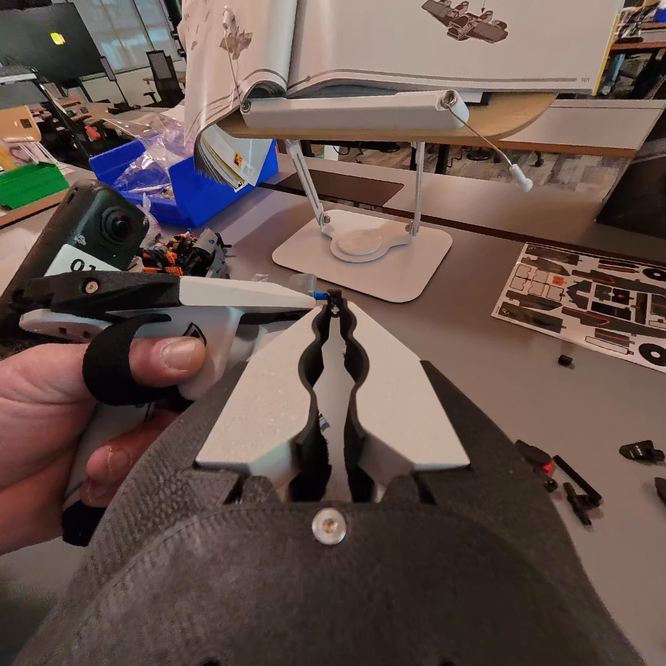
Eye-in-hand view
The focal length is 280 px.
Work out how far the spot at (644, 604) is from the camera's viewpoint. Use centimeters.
~15.4 centimeters
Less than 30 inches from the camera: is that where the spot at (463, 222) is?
yes
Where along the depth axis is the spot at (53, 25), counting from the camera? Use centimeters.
~416.2 centimeters
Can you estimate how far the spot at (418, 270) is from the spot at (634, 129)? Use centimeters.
~168.0 centimeters
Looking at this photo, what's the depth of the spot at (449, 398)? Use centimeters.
~8.1 centimeters
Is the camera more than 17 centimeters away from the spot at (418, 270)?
yes
